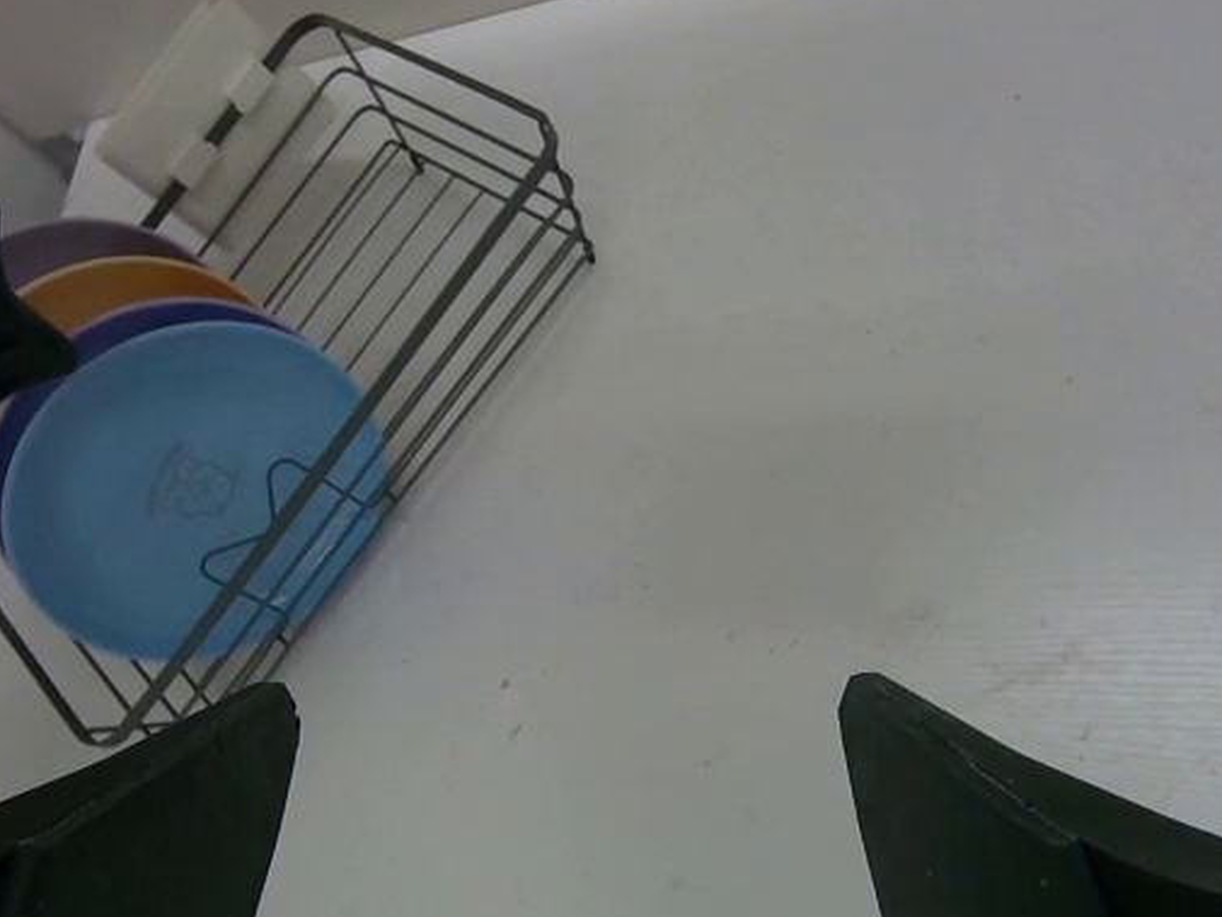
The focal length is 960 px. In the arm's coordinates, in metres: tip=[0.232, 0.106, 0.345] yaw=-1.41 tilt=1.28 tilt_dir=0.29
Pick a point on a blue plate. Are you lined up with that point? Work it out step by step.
Blue plate: pixel (151, 470)
Going straight down, the gripper lands at: (882, 861)
Offset right in the picture ≈ -0.314 m
Offset up in the picture ≈ 0.193 m
Picture right, in the arm's axes = (cos(yaw), sin(yaw)) = (cos(-1.41), sin(-1.41)) = (0.160, -0.987)
Picture up, in the arm's axes = (-sin(yaw), cos(yaw)) = (0.987, 0.160)
Move = offset right · picture right + offset up · picture up = -0.314 · (0.160, -0.987) + 0.193 · (0.987, 0.160) = (0.140, 0.341) m
Target = tip + move = (0.232, 0.106) + (0.140, 0.341) = (0.372, 0.447) m
Distance to move = √(0.140² + 0.341²) = 0.369 m
Lined up (within 0.02 m)? 0.369 ≥ 0.02, so no
